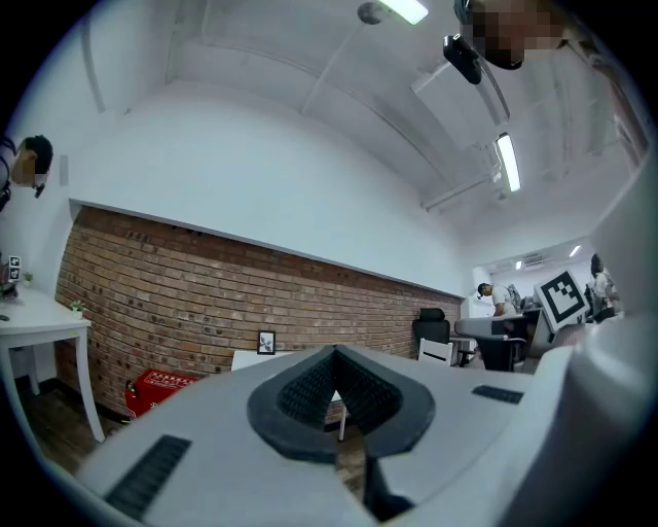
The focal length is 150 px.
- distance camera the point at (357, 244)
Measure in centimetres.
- around 128.5 cm
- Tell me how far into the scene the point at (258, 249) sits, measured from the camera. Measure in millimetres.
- around 1009 mm
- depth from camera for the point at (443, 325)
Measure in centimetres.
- around 157.3 cm
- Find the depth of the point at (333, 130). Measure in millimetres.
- around 1552 mm
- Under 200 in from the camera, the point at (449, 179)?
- yes
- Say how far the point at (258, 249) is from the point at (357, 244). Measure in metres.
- around 0.775 m
